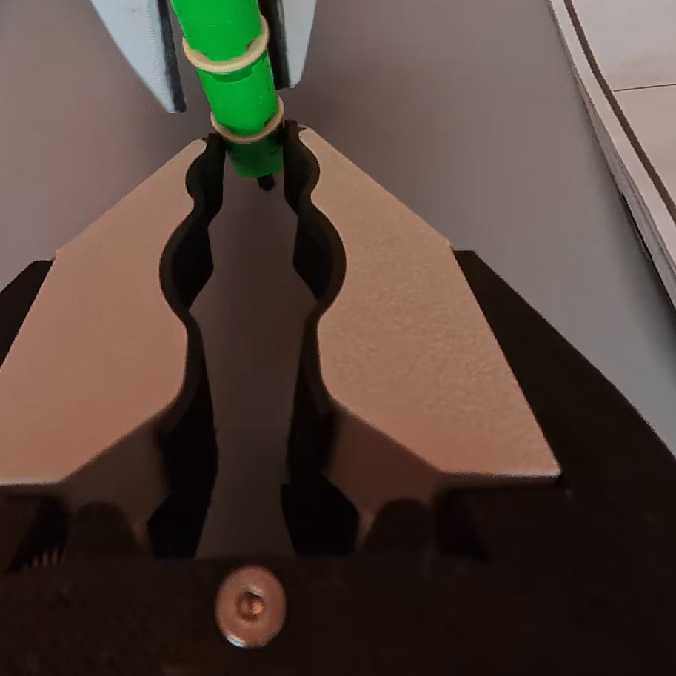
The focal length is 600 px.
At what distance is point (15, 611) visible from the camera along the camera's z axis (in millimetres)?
54

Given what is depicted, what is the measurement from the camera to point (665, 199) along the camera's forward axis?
0.163m

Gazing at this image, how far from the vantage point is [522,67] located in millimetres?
179

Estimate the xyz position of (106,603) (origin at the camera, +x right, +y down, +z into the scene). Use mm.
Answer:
(-20, 21, 55)

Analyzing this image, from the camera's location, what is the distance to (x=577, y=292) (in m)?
0.165

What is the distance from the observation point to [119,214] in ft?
0.323

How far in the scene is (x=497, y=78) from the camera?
0.585 feet

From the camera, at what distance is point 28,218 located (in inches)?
6.48

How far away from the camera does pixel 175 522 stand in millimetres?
150

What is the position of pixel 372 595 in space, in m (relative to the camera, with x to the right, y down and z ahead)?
(0.002, 0.020, 0.059)

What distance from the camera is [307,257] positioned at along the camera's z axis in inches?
4.28
